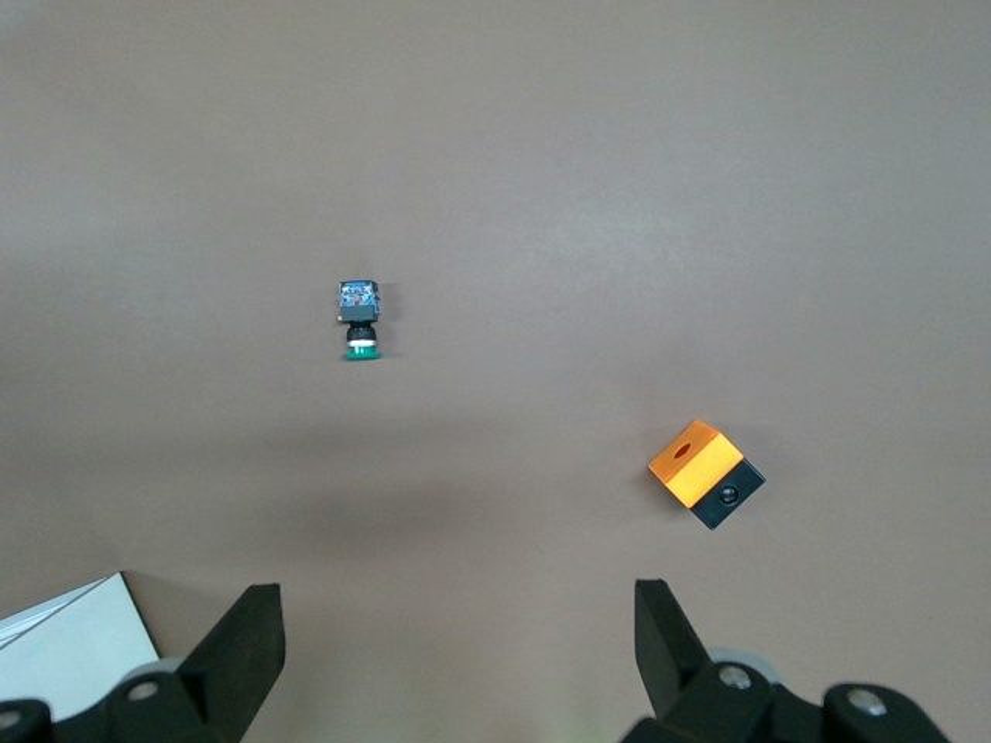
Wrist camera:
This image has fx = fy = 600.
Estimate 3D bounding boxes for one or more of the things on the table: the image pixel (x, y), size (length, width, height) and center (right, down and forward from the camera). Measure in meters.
1. orange and black block: [702, 468]; [0.074, 0.070, 0.076]; [0.205, 0.097, 0.597] m

